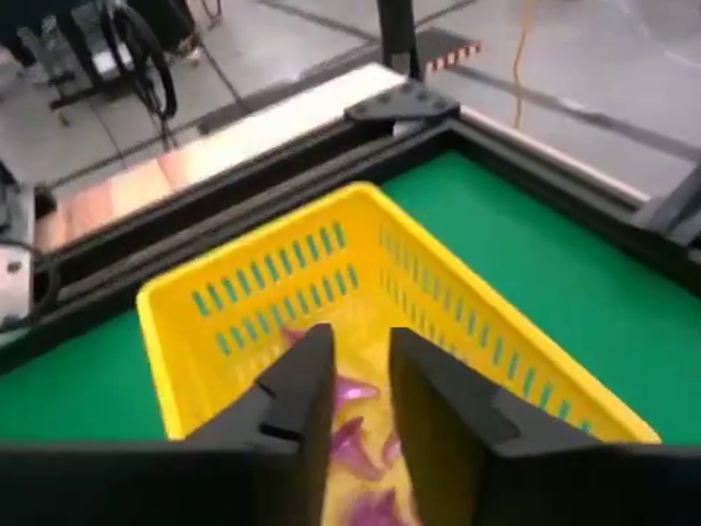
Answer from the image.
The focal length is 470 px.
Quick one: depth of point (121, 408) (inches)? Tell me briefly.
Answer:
Approximately 8.7 in.
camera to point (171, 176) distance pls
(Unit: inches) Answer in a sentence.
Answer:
The depth is 14.4 in.
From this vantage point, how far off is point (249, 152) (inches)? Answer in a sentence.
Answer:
Its depth is about 14.5 in.
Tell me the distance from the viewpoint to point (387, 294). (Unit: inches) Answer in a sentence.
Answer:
Its depth is about 9.0 in.
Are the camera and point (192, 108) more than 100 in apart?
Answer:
no
